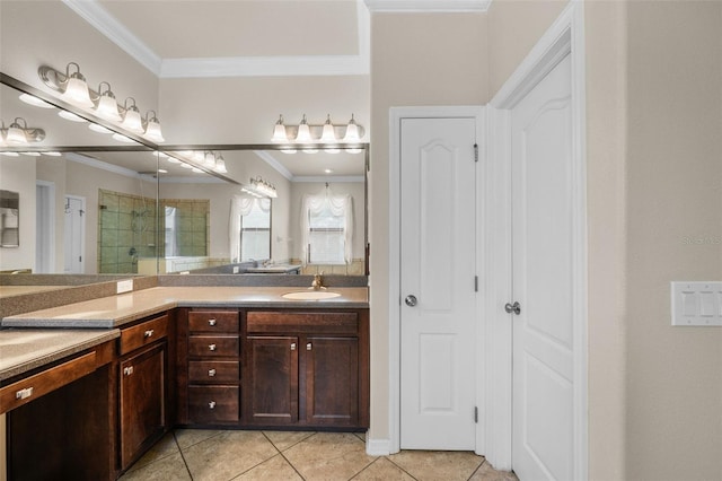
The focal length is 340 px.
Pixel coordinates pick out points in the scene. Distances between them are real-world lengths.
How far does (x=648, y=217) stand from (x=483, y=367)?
130 cm

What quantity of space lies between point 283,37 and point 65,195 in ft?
5.93

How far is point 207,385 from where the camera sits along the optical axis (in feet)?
7.34

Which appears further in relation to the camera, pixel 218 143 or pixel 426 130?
pixel 218 143

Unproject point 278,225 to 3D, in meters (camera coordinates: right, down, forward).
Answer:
(-0.70, -0.13, 2.89)

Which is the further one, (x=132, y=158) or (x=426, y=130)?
(x=132, y=158)

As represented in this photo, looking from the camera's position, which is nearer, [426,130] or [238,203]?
[426,130]

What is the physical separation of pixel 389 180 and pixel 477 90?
2.39 feet

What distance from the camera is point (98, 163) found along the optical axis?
2350 millimetres

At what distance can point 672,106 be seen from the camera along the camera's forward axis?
954mm

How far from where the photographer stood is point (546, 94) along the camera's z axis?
1526 mm

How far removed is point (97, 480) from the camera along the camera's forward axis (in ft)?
5.55

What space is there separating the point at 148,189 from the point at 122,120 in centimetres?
53

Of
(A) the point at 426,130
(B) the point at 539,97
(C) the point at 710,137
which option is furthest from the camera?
(A) the point at 426,130

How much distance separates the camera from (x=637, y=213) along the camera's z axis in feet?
3.15

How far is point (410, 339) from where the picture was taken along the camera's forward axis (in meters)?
2.05

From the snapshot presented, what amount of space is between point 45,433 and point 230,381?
0.89m

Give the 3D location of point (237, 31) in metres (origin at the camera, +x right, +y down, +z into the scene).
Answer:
(-0.89, -1.51, 2.47)

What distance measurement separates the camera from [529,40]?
1524 millimetres

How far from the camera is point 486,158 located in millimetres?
1947

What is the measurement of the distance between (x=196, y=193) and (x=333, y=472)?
231 cm

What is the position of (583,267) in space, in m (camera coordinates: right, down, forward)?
(0.73, 0.09, 1.11)

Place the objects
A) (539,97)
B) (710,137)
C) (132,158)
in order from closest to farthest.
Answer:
(710,137)
(539,97)
(132,158)
